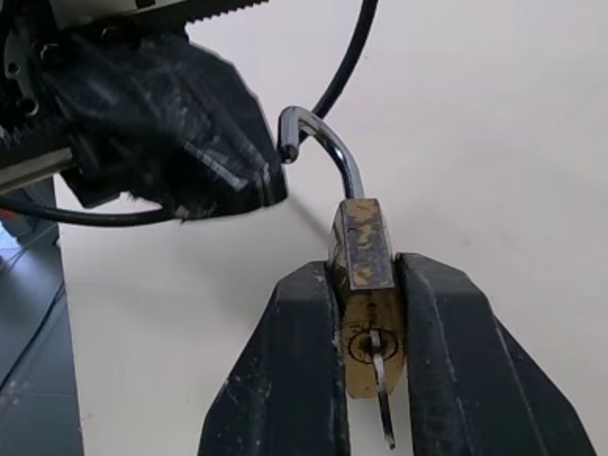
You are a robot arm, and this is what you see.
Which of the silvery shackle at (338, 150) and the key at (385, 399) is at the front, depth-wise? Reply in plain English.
The nearer to the camera, of the silvery shackle at (338, 150) and the key at (385, 399), is the key.
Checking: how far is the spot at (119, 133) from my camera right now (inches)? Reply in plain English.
The camera is separated from the spot at (119, 133) by 4.4 inches.
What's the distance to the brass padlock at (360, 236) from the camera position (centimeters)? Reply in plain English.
The camera sees the brass padlock at (360, 236) at a depth of 9.7 centimeters.
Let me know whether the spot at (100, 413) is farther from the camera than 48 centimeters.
nope
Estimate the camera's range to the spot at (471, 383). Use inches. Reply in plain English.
The depth of the spot at (471, 383) is 2.6 inches.
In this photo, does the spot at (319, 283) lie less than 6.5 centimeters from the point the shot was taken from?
nope
